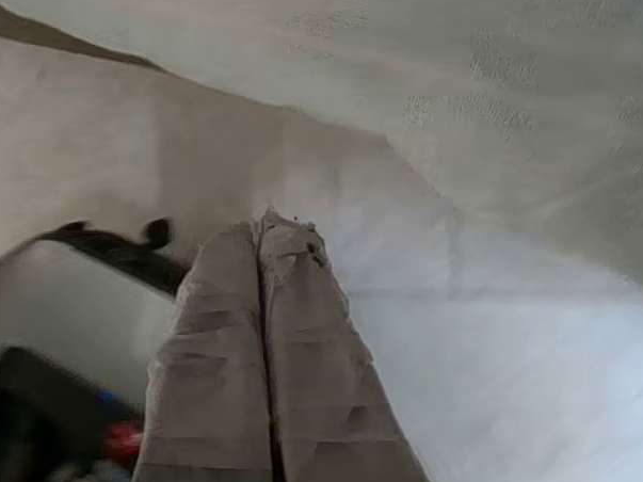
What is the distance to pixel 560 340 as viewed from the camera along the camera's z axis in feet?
2.041

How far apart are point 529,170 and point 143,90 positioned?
61.6 cm

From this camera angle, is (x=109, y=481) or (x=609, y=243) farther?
(x=109, y=481)

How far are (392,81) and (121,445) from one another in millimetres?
412

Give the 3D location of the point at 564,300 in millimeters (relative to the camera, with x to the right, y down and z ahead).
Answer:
(200, 51, 618)

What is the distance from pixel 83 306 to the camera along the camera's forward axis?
1.639 ft

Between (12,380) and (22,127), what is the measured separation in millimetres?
384

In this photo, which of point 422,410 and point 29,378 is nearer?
point 29,378

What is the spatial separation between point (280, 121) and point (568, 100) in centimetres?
54.1

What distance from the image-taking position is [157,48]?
20.8cm

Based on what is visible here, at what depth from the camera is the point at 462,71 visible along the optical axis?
17.3cm

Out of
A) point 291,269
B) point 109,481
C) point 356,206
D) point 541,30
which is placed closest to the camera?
point 291,269

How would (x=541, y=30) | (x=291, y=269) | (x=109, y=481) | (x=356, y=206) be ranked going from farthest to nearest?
(x=356, y=206) → (x=109, y=481) → (x=541, y=30) → (x=291, y=269)

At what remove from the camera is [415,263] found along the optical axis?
65.7 centimetres

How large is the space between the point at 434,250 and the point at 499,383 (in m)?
0.132

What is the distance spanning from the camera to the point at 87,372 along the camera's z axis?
19.90 inches

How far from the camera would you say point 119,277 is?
48.7 cm

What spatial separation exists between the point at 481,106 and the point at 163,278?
0.366 metres

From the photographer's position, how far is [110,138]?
756 millimetres

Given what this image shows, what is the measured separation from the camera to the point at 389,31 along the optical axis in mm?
175

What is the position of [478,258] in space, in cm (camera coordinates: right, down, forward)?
(13.4, 1.7, 63.7)

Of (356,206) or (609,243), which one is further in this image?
(356,206)

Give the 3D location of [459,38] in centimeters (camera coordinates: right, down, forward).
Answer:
(3.1, -4.7, 17.1)
